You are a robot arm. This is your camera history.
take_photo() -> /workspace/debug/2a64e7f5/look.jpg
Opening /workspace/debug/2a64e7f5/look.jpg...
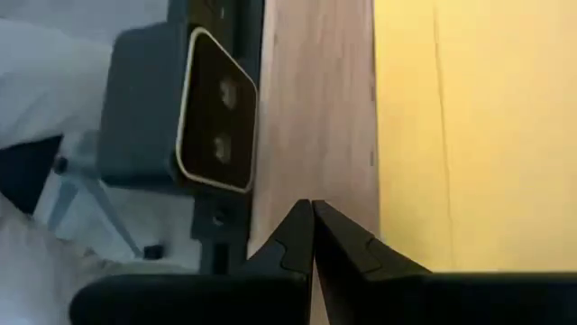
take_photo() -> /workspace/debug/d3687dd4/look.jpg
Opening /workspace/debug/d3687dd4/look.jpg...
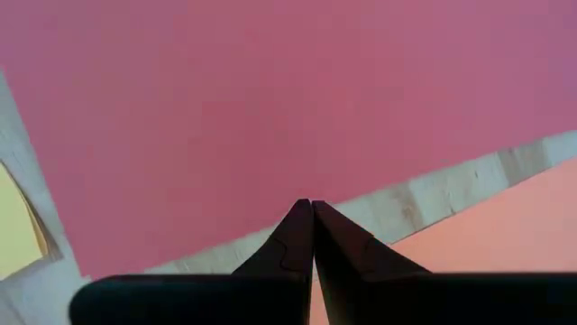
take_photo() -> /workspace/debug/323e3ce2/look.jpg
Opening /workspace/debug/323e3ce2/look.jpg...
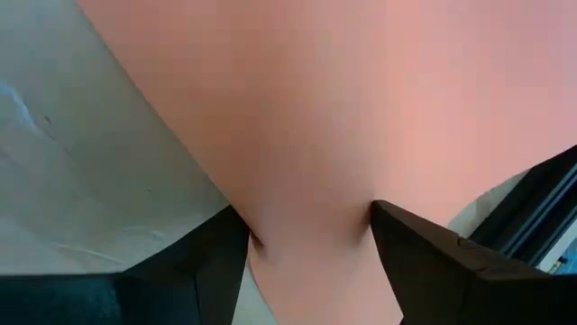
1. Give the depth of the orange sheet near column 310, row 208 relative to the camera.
about 11.4 cm
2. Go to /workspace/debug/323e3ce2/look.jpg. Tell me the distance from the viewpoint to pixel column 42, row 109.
about 7.2 cm
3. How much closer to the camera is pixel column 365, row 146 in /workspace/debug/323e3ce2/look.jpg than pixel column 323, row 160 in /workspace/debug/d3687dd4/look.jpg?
3.8 cm
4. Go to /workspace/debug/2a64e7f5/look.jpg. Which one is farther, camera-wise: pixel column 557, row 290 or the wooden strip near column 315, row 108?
the wooden strip near column 315, row 108
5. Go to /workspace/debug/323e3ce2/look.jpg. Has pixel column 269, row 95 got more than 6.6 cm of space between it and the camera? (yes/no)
yes
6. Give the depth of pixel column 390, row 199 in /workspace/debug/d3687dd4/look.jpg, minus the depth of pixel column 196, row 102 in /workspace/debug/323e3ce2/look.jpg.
6.9 cm
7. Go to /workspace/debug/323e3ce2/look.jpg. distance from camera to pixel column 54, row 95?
about 7.2 cm
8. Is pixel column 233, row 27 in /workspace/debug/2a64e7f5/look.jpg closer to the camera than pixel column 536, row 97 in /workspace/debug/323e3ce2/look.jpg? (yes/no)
yes
